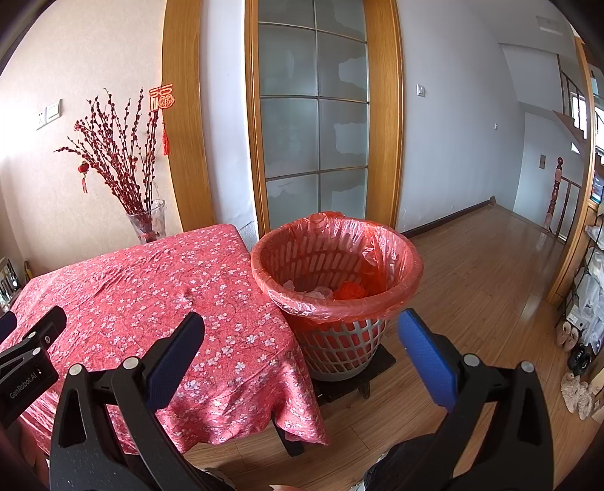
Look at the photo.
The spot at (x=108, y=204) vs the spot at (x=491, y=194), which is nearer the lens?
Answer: The spot at (x=108, y=204)
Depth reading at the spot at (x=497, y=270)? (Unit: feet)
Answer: About 4.5 feet
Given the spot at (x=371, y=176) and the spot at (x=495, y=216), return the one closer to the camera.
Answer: The spot at (x=371, y=176)
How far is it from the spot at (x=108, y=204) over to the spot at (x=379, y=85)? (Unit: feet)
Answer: About 5.7 feet
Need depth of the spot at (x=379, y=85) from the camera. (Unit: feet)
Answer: About 4.2 feet
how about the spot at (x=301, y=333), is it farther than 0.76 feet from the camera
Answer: Yep
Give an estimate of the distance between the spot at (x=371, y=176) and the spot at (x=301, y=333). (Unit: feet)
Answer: About 5.2 feet
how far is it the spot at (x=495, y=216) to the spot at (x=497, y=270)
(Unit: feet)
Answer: About 5.1 feet
